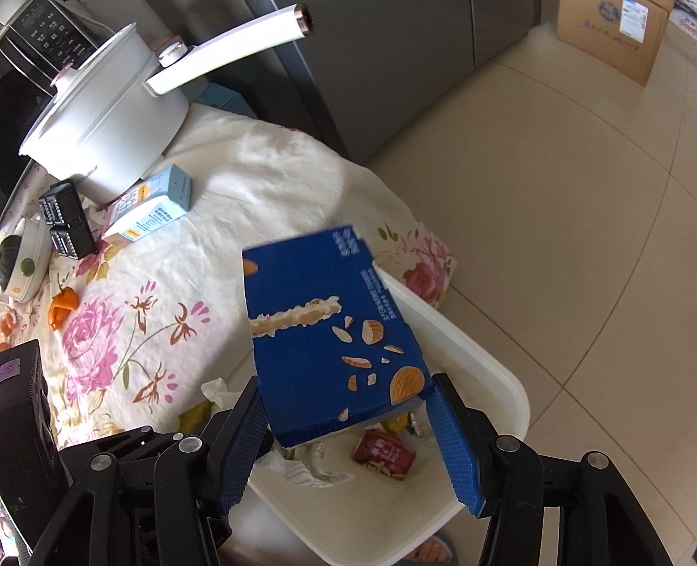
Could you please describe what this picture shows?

A black gripper holds a box over a white bin containing some rubbish, next to a cloth-covered table with a white pot and other items on it.

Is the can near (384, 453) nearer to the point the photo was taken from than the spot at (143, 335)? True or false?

False

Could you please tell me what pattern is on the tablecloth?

Pink flowers with leaves

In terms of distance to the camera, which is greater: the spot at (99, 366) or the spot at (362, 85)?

spot at (362, 85)

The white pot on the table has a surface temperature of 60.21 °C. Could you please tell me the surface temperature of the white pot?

The white pot's surface temperature is 60.21 °C.

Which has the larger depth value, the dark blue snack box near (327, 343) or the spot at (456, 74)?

spot at (456, 74)

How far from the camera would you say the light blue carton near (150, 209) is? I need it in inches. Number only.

10.0

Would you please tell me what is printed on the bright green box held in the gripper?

The box is dark blue, with nuts pictured.

